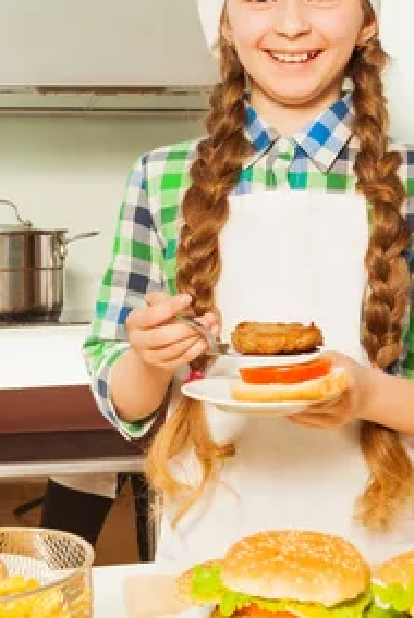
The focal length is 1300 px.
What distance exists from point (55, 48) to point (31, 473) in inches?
34.7

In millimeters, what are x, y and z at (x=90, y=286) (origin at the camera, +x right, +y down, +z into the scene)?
(-284, -57, 3172)

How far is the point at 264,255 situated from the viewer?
1.78 meters

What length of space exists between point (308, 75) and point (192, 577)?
0.80m

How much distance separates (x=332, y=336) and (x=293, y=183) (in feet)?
0.71

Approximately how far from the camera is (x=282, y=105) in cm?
177

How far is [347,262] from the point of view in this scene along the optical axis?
1765mm

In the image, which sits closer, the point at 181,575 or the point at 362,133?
the point at 181,575

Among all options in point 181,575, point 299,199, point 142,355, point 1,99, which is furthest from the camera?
point 1,99

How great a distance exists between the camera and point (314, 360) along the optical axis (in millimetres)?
1368

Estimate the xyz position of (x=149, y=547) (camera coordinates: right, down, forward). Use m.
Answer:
(-0.12, 0.51, 2.80)

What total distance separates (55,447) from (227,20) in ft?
4.24

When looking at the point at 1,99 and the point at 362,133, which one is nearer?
the point at 362,133

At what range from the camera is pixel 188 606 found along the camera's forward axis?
1.22 metres

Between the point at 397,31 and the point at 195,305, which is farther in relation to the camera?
the point at 397,31

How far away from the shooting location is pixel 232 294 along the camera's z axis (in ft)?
5.84

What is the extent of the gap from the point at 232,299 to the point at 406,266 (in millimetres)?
241

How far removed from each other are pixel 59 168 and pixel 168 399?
4.87 ft

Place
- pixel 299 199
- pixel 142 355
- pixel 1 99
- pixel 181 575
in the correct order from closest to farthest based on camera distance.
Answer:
1. pixel 181 575
2. pixel 142 355
3. pixel 299 199
4. pixel 1 99

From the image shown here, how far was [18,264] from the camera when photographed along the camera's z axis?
273 cm

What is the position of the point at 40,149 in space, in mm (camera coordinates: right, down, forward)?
(-404, -388, 3134)

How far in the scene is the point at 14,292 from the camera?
2.73m

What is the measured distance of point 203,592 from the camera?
1041 millimetres
